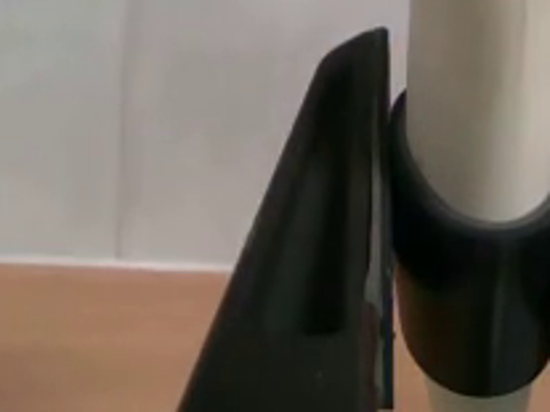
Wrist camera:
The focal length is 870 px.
[INFO] range to the surface at (267, 91) (cm): 71.4
[INFO] the surface at (232, 160) distance from viewpoint (cm): 75.2
[INFO] the surface at (245, 27) or the surface at (104, 240) in front: surface at (245, 27)
[INFO] est. distance the surface at (49, 59) to the surface at (25, 184) (cm): 12.0
[INFO] the surface at (25, 184) range from camera (cm): 75.5
[INFO] Distance (the surface at (104, 240), the surface at (245, 27)) (cm): 23.4
